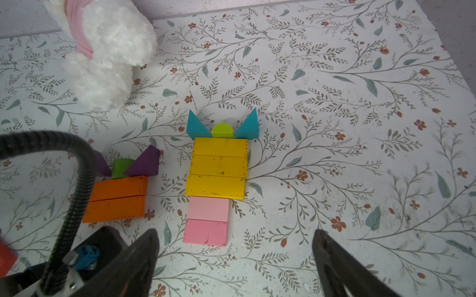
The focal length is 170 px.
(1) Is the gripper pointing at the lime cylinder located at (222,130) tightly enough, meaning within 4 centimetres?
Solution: yes
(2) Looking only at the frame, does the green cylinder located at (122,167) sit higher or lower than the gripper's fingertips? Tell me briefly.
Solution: In the frame, the green cylinder located at (122,167) appears higher than the gripper's fingertips.
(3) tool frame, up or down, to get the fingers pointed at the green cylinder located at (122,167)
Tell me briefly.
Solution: Move down.
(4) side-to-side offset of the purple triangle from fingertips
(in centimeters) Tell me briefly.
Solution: Looks like 14.6 centimetres left.
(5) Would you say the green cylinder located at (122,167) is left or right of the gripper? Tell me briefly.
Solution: For the green cylinder located at (122,167), it's left.
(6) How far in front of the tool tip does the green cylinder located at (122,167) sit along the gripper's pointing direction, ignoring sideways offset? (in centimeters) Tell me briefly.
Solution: 16.7 centimetres in the pointing direction.
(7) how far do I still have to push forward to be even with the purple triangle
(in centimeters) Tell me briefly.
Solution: 15.9 centimetres.
